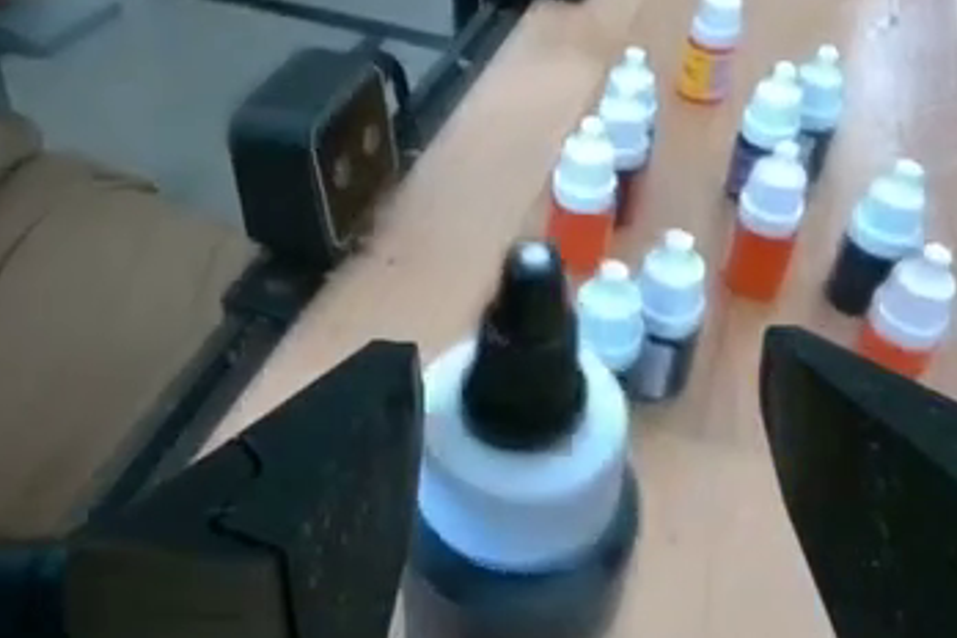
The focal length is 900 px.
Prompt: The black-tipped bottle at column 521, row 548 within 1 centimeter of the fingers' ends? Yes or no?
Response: no

